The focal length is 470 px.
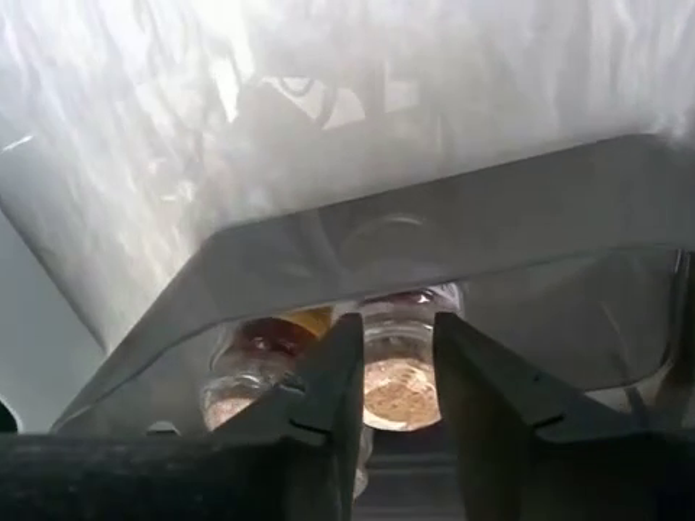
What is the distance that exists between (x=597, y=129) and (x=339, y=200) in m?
0.09

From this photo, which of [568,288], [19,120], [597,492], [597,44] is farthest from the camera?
[568,288]

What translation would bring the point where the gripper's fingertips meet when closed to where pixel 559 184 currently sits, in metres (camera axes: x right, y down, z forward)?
(0.044, -0.039, 0.017)

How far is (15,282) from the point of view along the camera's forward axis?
0.579 ft

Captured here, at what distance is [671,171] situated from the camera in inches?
4.64

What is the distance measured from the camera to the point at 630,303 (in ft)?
0.59

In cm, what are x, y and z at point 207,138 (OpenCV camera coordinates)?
(-4.6, -4.0, 15.7)

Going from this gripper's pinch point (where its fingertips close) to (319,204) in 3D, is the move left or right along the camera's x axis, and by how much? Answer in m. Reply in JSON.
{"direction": "left", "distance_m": 0.024}

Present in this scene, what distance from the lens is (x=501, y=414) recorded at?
68 millimetres

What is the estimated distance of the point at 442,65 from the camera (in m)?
0.14

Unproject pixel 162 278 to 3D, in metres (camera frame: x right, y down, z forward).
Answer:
(-0.076, 0.007, 0.196)

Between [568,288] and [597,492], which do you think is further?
[568,288]

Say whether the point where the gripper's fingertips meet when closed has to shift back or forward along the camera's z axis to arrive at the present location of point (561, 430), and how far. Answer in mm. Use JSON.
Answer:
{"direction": "back", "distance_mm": 51}

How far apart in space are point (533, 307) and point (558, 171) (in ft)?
0.23

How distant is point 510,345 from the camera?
0.658 ft

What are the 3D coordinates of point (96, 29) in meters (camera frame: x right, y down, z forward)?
(-0.074, -0.068, 0.139)

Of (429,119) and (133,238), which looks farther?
(133,238)

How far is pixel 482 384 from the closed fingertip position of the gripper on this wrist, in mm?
36

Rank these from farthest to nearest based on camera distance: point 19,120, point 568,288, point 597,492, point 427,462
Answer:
1. point 427,462
2. point 568,288
3. point 19,120
4. point 597,492

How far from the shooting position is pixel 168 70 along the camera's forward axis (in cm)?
14.4

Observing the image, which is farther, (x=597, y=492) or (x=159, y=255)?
(x=159, y=255)

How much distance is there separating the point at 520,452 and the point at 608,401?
7.27 inches

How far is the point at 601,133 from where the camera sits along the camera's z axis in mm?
143

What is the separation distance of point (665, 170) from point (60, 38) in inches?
6.89

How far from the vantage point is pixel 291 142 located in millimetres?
155

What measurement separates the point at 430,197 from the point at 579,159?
4.5 centimetres

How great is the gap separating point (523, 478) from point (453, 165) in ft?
0.36
